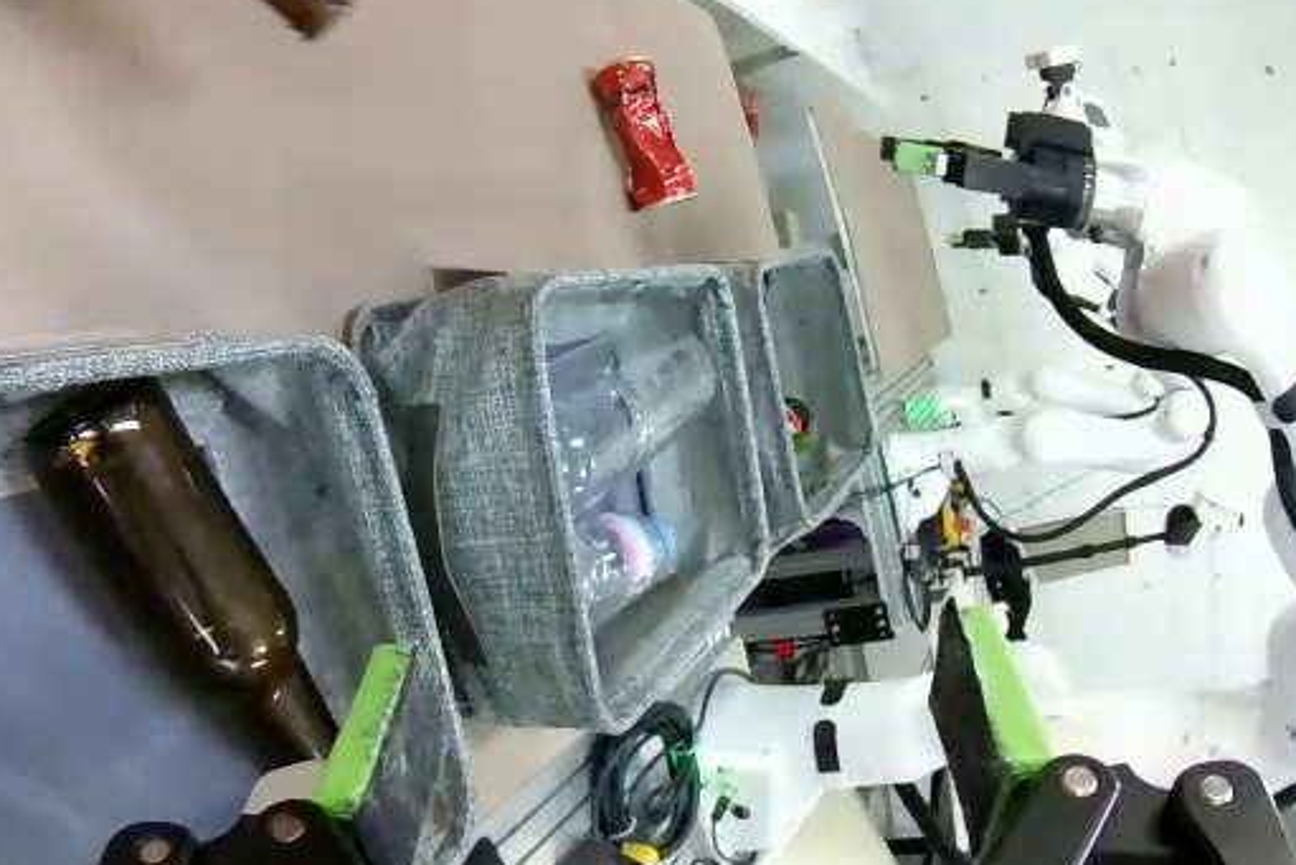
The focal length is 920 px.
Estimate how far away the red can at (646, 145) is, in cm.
76.4
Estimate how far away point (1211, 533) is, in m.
2.427
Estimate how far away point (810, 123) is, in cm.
185.0
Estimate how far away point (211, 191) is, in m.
0.404
